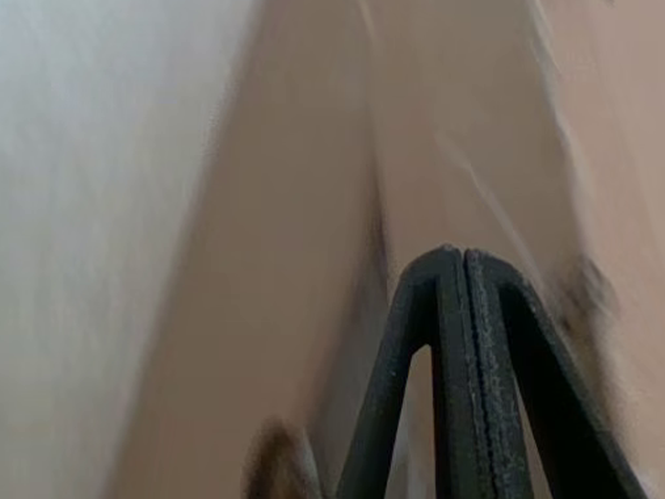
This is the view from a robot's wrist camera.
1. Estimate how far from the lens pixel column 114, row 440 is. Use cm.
About 27.7 centimetres
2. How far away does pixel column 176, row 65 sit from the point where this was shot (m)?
About 0.264 metres
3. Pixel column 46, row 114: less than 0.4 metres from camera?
Yes
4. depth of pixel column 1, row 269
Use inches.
About 9.9 inches
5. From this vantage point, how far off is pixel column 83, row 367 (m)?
About 0.268 metres
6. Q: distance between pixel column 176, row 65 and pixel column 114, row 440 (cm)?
About 12.0 centimetres
